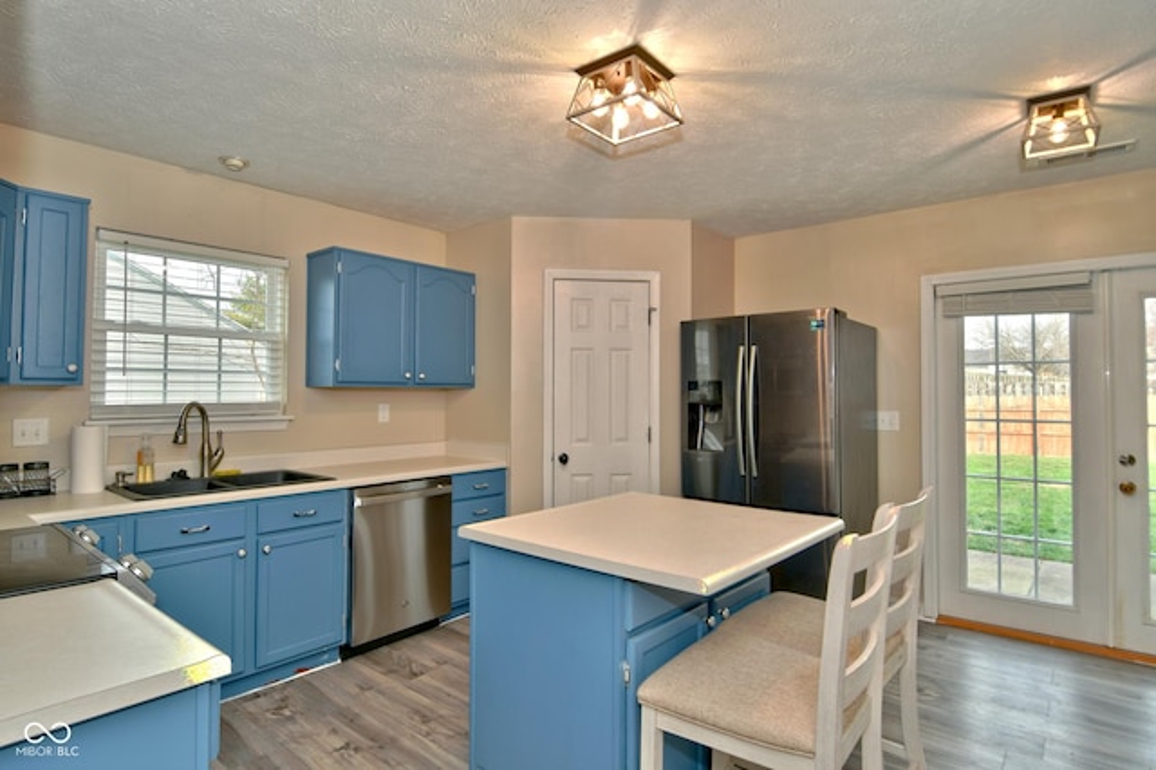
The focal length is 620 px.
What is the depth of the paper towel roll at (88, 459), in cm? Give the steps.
Endpoints: (88, 423), (88, 494)
Real size ≈ 29.4 cm
Size in the image = 494 - 423 = 71 px
Distance from the camera = focal length * real size / size in the image = 620 * 29.4 / 71 = 256.7 cm
